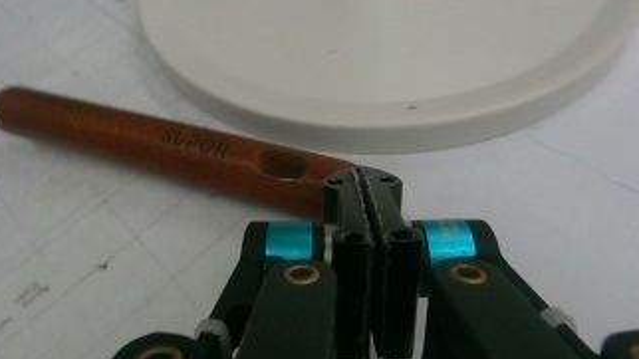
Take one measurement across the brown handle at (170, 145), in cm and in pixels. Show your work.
Physical size: about 1.5 cm
Endpoints: (164, 172), (176, 124)
Size in pixels = sqrt((176 - 164)^2 + (172 - 124)^2) = 49 px
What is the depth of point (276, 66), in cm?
14.9
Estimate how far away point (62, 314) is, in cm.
11.7
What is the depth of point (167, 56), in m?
0.16
